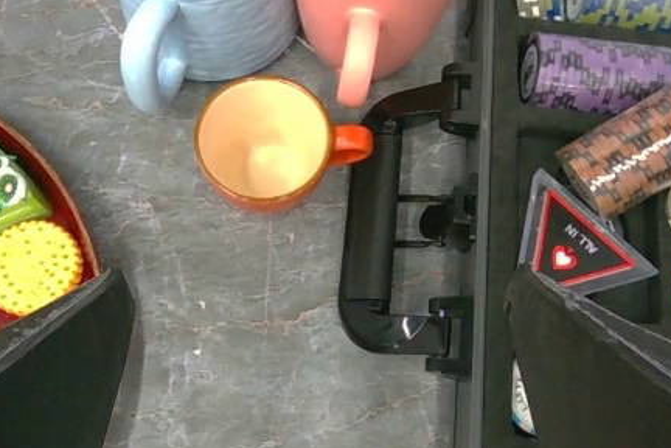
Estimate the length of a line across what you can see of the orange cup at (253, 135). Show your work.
Physical span ≈ 6.4 cm
Edge pixels: (205, 104), (318, 178)
Apparent span = √((318 − 205)² + (178 − 104)²) = 135 px
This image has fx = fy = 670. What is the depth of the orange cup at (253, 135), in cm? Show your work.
Distance from the camera = focal length × physical span / apparent span = 670 × 6.4 / 135 = 31.8 cm
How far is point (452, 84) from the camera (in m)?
0.339
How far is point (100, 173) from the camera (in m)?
0.362
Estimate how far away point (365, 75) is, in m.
0.296
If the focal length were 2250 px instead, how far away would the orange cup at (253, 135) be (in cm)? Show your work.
Distance from the camera = focal length × physical span / apparent span = 2250 × 6.4 / 135 = 106.7 cm
